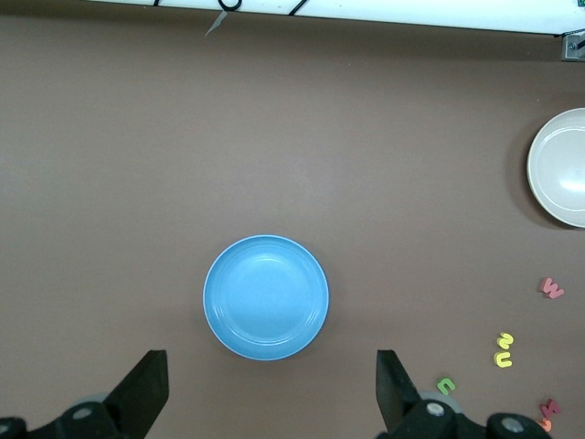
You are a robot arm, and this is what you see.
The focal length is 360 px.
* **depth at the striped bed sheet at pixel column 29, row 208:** no striped bed sheet in this image
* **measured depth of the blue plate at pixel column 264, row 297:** 57.5 cm
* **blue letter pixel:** not in the image
